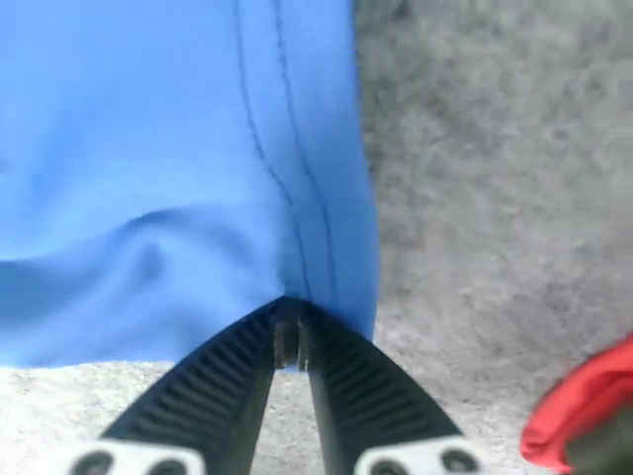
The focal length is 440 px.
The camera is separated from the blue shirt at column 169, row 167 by 102 mm.
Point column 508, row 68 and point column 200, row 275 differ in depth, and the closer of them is point column 508, row 68.
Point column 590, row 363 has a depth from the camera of 138 mm.
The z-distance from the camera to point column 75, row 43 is 85 mm.
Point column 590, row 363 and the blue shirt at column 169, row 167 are 134 mm apart.
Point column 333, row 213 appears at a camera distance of 106 mm.
